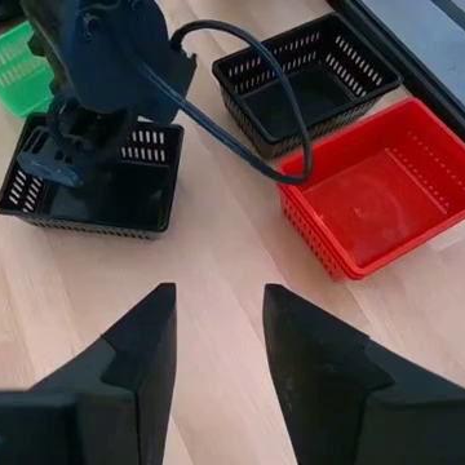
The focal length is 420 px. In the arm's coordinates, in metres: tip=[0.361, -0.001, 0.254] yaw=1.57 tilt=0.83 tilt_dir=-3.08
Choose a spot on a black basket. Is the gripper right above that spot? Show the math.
Black basket: pixel (133, 194)
Spot straight below the gripper: (211, 398)
Error right in the picture ≈ -0.072 m
Error up in the picture ≈ 0.195 m
Picture right, in the arm's axes = (cos(yaw), sin(yaw)) = (cos(1.57), sin(1.57)) = (0.001, 1.000)
Picture up, in the arm's axes = (-sin(yaw), cos(yaw)) = (-1.000, 0.001)
Move = error right × picture right + error up × picture up = -0.072 × (0.001, 1.000) + 0.195 × (-1.000, 0.001) = (-0.195, -0.072) m
New position = tip + move = (0.361, -0.001) + (-0.195, -0.072) = (0.166, -0.073) m
Distance to move = √((-0.195)² + (-0.072)²) = 0.208 m
Lined up (within 0.02 m)? 0.208 ≥ 0.02, so no
